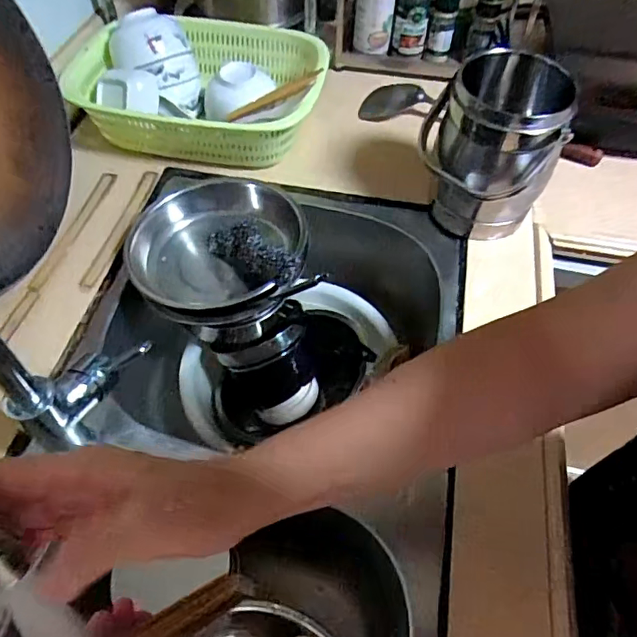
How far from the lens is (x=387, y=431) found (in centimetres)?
30.2

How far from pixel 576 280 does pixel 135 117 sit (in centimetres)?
61.8

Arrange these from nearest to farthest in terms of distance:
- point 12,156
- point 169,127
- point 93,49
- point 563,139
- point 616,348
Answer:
point 616,348
point 563,139
point 12,156
point 169,127
point 93,49

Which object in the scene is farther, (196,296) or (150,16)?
(150,16)

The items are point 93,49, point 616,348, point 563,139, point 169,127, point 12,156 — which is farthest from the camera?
point 93,49

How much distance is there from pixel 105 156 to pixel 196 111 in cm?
15.1

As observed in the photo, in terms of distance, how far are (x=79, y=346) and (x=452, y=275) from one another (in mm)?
479

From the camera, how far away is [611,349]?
296 millimetres

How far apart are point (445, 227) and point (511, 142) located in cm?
15.1

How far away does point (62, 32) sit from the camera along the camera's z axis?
35.88 inches

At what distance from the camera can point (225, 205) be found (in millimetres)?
682

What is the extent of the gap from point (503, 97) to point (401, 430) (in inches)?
19.37

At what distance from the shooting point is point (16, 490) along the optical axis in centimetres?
23.6

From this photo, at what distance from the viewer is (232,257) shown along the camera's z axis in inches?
24.94

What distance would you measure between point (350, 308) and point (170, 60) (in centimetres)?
44.0

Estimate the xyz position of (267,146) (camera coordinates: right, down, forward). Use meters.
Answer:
(-0.068, -0.227, 0.691)

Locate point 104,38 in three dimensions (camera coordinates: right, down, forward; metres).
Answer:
(-0.315, -0.411, 0.771)

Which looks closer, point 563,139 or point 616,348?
point 616,348

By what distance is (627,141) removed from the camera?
0.740 metres

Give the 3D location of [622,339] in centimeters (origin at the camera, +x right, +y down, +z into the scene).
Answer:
(17.1, 1.2, 29.2)

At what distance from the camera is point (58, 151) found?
66.2 centimetres

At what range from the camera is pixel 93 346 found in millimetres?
605
